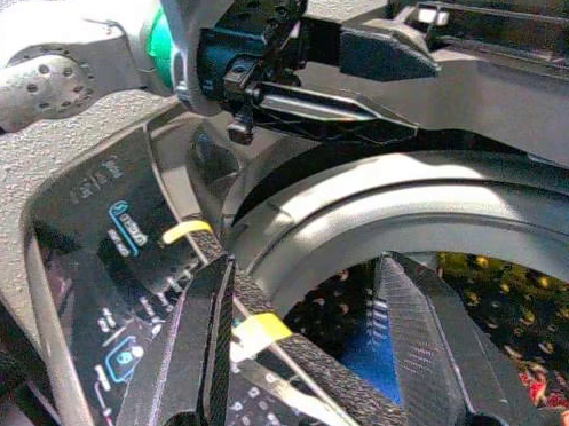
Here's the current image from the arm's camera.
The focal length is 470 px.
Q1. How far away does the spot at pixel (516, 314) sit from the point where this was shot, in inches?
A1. 20.6

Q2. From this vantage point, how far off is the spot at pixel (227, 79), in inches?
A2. 8.0

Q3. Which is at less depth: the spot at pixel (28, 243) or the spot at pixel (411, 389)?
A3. spot at pixel (411, 389)

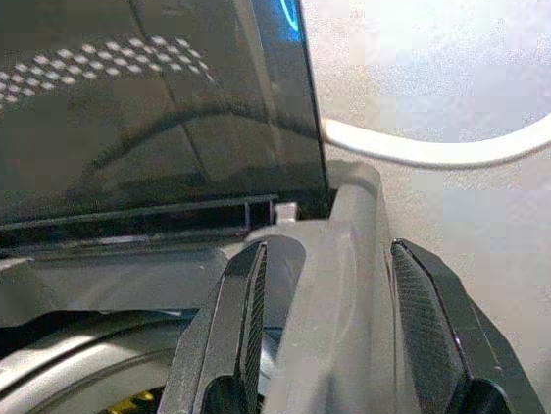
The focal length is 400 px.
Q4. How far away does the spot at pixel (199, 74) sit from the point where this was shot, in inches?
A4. 11.3

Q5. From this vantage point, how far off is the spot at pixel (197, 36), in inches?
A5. 10.8

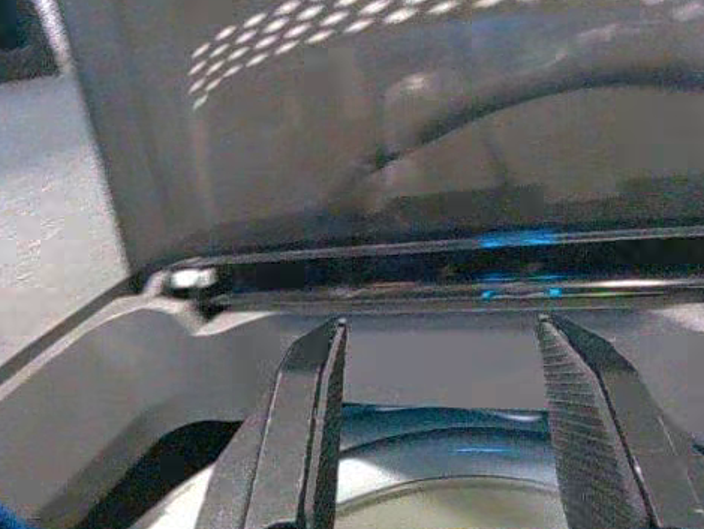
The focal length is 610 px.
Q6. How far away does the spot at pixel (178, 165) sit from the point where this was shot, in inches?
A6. 14.7

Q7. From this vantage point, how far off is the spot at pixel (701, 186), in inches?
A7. 10.5

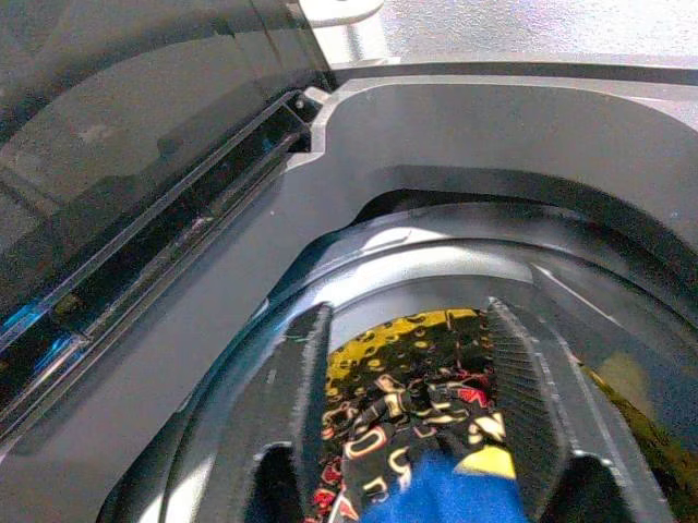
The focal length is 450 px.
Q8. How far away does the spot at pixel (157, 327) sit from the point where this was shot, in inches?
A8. 9.4

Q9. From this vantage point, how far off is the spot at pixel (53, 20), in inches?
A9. 8.1

